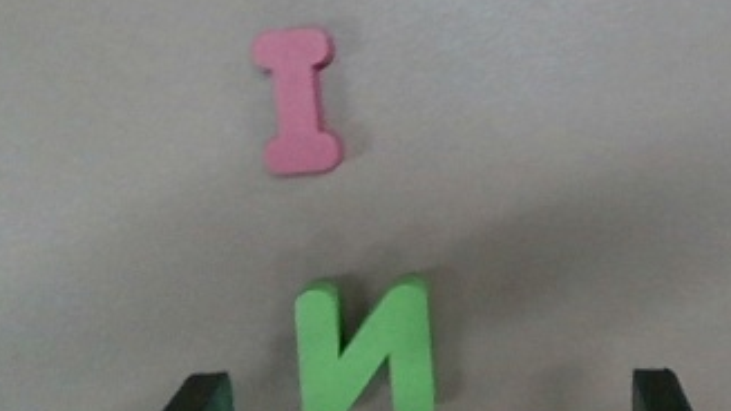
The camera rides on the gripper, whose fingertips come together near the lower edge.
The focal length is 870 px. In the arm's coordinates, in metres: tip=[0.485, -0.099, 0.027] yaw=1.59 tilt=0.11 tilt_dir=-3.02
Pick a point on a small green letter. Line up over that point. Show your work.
Small green letter: pixel (392, 338)
Spot straight below the gripper: (443, 343)
Gap right in the picture ≈ -0.011 m
Gap up in the picture ≈ 0.003 m
Picture right, in the arm's axes = (cos(yaw), sin(yaw)) = (cos(1.59), sin(1.59)) = (-0.019, 1.000)
Picture up, in the arm's axes = (-sin(yaw), cos(yaw)) = (-1.000, -0.019)
Move = gap right × picture right + gap up × picture up = -0.011 × (-0.019, 1.000) + 0.003 × (-1.000, -0.019) = (-0.003, -0.011) m
New position = tip + move = (0.485, -0.099) + (-0.003, -0.011) = (0.482, -0.110) m
Length of the move = √((-0.003)² + (-0.011)²) = 0.011 m
Already lined up (within 0.02 m)? 0.011 < 0.02, so yes
